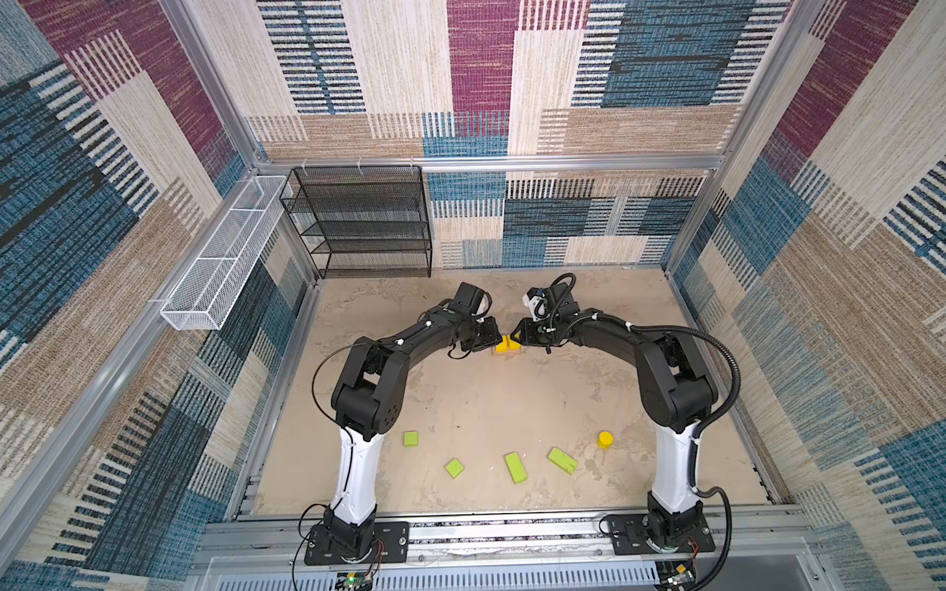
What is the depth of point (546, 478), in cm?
82.3
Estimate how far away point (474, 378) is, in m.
0.98
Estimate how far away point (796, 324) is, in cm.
77.5
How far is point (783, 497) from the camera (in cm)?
83.4
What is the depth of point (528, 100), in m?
0.85
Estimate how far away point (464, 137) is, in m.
0.92
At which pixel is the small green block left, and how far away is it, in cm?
(411, 438), 87.3 cm
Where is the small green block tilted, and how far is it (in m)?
(454, 468), 0.834 m
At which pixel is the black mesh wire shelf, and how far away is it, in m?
(353, 221), 1.122 m
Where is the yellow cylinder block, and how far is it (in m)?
(606, 438), 0.861 m
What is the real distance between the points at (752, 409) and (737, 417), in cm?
6.1
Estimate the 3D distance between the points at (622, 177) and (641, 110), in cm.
18.0
